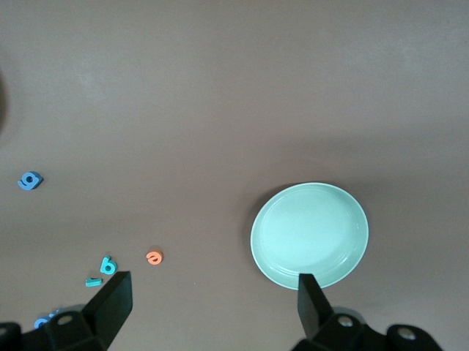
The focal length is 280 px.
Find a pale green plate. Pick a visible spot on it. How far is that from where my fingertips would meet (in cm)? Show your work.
Where the fingertips would meet: pixel (217, 279), depth: about 16.4 cm
Pale green plate: pixel (310, 229), depth: about 49.1 cm
Ahead = object depth - fingertip depth = 49.1 - 16.4 = 32.7 cm
Right of the fingertips: about 13.9 cm
Down from the fingertips: about 3.3 cm
Straight-line distance = sqrt(ahead^2 + right^2 + down^2) = sqrt(32.7^2 + 13.9^2 + 3.3^2) = 35.7 cm
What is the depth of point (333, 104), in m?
0.44
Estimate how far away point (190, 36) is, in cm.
41.3
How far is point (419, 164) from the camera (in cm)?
46.9
